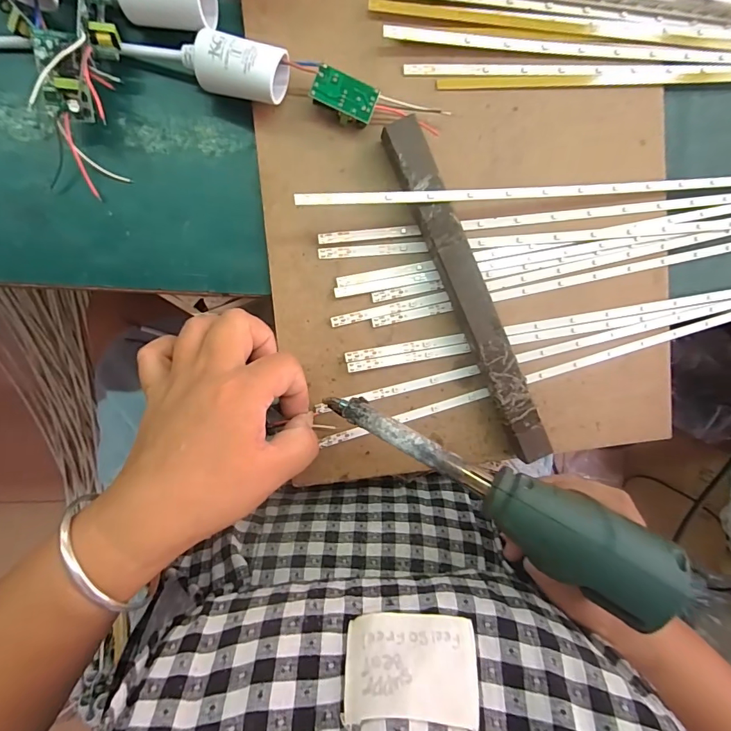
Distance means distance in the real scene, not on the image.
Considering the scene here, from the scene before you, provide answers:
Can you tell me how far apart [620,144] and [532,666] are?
30.3 cm

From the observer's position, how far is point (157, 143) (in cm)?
23.8

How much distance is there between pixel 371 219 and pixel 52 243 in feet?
0.592

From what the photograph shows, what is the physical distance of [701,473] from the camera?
873 millimetres

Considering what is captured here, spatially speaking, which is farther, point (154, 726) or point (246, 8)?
point (246, 8)

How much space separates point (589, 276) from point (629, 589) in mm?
187

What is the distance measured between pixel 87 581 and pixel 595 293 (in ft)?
1.064

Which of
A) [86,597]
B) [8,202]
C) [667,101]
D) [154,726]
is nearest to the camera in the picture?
[154,726]

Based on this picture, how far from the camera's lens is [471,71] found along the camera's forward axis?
255mm

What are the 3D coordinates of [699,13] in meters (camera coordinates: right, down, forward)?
(0.214, -0.225, 0.268)

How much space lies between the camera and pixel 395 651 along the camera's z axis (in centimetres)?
17.7

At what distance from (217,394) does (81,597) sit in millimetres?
105

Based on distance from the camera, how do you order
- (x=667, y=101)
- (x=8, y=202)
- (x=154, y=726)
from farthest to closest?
(x=667, y=101) → (x=8, y=202) → (x=154, y=726)

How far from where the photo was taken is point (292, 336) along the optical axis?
0.835ft

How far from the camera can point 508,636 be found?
0.191 metres

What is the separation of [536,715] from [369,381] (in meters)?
0.176

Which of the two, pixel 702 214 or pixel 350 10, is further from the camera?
pixel 702 214

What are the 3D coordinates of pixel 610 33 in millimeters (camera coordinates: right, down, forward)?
(155, -210, 265)

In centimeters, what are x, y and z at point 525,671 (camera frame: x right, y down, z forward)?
(7.0, 13.3, 18.2)

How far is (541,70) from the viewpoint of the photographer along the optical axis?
0.262 m

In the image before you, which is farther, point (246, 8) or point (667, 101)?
point (667, 101)

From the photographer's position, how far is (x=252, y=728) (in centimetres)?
15.9

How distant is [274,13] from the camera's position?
238mm
